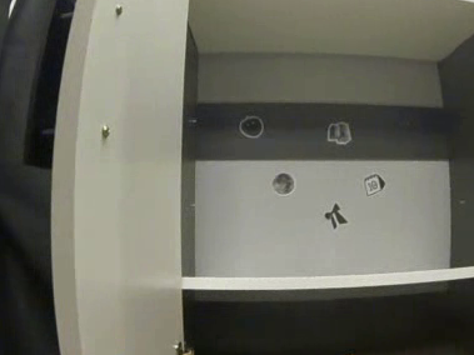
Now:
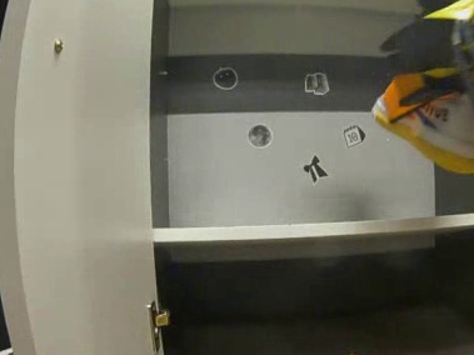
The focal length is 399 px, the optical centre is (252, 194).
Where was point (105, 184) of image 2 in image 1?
[143, 245]
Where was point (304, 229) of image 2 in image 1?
[323, 280]
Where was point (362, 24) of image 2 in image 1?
[383, 72]
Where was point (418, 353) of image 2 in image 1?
out of view
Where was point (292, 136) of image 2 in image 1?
[314, 184]
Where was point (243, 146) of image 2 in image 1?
[267, 194]
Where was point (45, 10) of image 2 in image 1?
[92, 102]
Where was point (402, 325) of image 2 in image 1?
out of view
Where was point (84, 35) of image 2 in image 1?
[125, 114]
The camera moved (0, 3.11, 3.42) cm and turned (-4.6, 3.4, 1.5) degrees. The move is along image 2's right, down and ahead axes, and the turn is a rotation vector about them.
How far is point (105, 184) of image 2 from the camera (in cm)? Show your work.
Match in image 1: (143, 245)
Lens distortion: too large to triangulate
Estimated depth ≈ 25.9 cm
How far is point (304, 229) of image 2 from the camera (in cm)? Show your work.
Match in image 1: (323, 280)
Lens distortion: too large to triangulate
Estimated depth ≈ 39.2 cm
